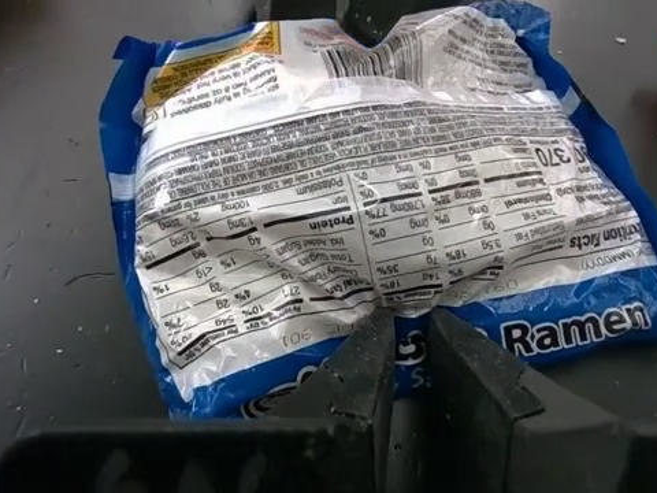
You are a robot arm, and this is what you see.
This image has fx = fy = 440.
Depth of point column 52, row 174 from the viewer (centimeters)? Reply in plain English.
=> The distance between the lens and point column 52, row 174 is 13.8 centimeters.
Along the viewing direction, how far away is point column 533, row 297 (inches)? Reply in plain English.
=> Point column 533, row 297 lies at roughly 3.9 inches from the camera.
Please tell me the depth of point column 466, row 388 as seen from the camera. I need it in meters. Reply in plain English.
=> From where the picture was taken, point column 466, row 388 is about 0.074 meters away.
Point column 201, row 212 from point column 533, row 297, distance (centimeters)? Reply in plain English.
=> As the crow flies, point column 201, row 212 to point column 533, row 297 is 7.7 centimeters.
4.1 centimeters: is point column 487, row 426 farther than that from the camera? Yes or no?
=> yes
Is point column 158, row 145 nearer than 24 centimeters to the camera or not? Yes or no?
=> yes
